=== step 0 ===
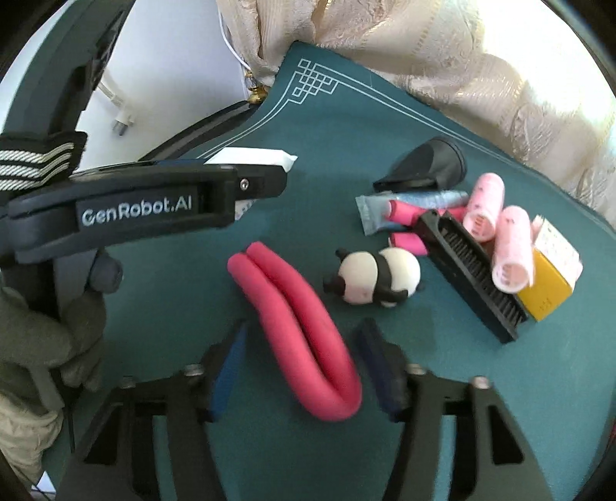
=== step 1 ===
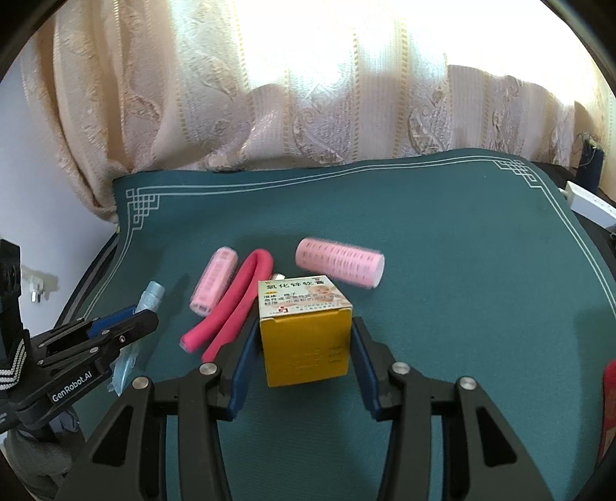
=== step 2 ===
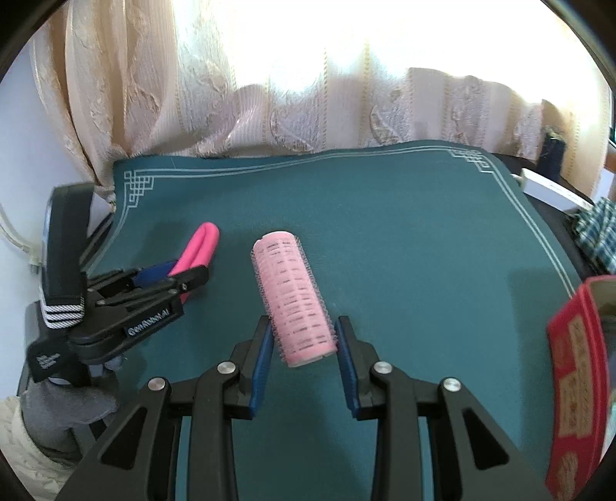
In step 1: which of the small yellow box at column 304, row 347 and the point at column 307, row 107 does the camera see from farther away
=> the point at column 307, row 107
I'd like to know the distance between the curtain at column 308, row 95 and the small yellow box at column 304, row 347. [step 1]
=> approx. 28.4cm
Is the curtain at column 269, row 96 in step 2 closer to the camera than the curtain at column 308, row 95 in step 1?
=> no
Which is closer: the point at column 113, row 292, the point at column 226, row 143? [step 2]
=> the point at column 113, row 292
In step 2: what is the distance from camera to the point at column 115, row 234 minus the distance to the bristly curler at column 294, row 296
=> approx. 27.0cm
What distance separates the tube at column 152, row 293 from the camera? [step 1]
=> approx. 16.9cm
